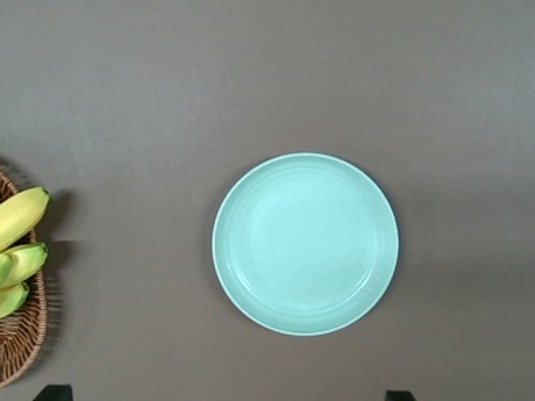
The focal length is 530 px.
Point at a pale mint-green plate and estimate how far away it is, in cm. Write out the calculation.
Position in the image: (305, 229)
Endpoints: (213, 244), (398, 244)
Size in pixels = 398 - 213 = 185 px
True size ≈ 19.8 cm
Depth = focal length * true size / size in pixels = 530 * 19.8 / 185 = 56.7 cm
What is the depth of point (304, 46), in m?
0.561
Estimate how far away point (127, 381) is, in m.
0.616
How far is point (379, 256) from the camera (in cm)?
57.5
